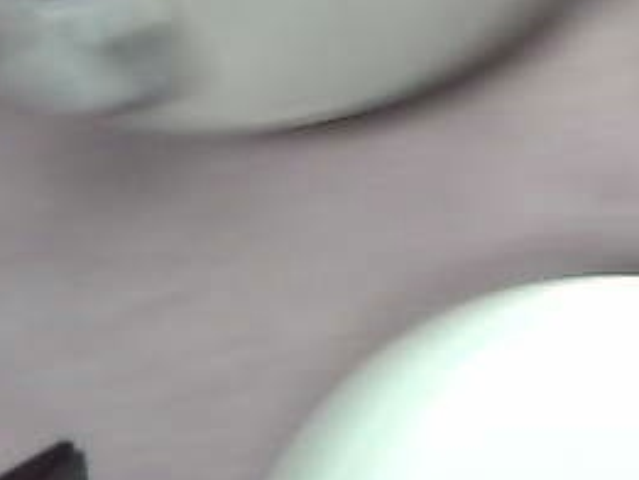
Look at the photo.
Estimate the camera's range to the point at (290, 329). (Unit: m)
about 0.358 m
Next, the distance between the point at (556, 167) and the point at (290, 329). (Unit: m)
about 0.101 m
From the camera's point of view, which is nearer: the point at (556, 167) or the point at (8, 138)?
the point at (556, 167)
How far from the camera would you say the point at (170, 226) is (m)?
about 0.382 m
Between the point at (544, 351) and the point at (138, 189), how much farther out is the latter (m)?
about 0.072 m
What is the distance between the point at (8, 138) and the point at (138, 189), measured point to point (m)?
about 0.055 m
